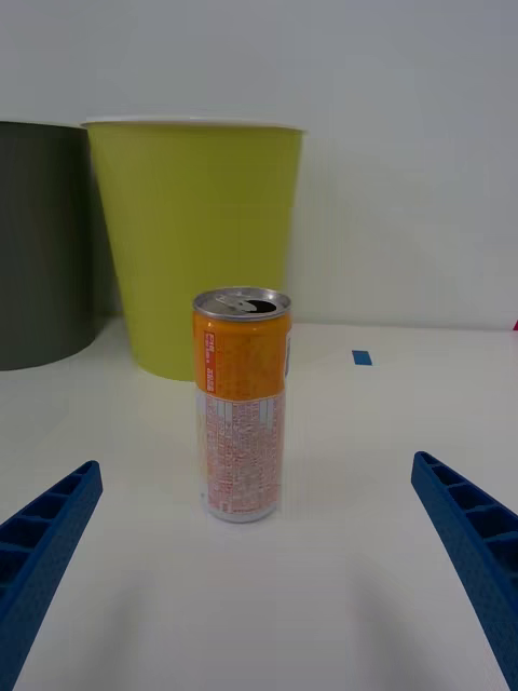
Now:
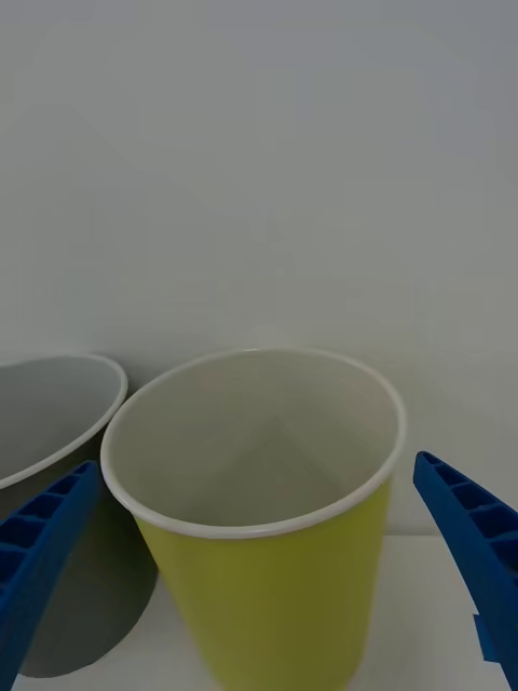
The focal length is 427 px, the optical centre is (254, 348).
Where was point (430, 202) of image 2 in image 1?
[335, 10]
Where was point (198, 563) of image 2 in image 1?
[153, 166]
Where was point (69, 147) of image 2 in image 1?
out of view
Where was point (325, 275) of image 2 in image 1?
[258, 67]
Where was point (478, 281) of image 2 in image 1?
[366, 82]
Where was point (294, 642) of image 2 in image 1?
[215, 284]
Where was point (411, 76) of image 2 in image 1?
out of view
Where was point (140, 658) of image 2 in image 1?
[81, 365]
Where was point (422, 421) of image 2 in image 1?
[323, 210]
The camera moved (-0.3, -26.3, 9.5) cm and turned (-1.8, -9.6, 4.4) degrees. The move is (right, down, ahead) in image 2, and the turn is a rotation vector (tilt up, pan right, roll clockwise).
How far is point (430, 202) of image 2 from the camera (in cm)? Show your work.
In image 1: (335, 10)
Lens distortion: too large to triangulate
Depth by eye ≈ 30.8 cm
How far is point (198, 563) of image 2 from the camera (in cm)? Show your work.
In image 1: (153, 166)
Lens distortion: small
With the camera's turn undone = (153, 166) rotated by (1.8, 9.6, -4.4) degrees = (212, 161)
Shift in y = 161 - 563 = -402 px
Pixels from centre = 161 - 348 = -187 px
Depth = (focal length * move down - pixels from centre * move ahead) / shift = (427 * (-26.3) - (-187) * 9.5) / (-402) = (-11230.1 - (-1776.5)) / (-402) = -9453.6 / (-402) = 23.5 cm
